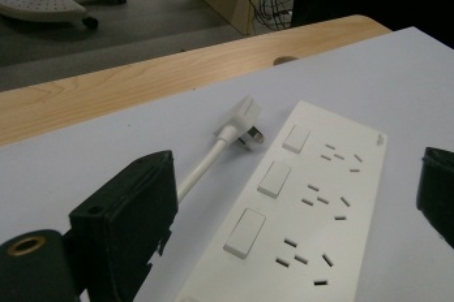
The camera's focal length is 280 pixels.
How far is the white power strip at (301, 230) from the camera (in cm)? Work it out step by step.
True size ~ 8.3 cm
Edges: (241, 194), (360, 266)
Size in pixels = sqrt((360 - 241)**2 + (266 - 194)**2) = 139 px
Distance = focal length * true size / size in pixels = 280 * 8.3 / 139 = 16.7 cm
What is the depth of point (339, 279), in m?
0.16
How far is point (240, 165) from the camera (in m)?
0.23
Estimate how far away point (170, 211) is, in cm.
8.8
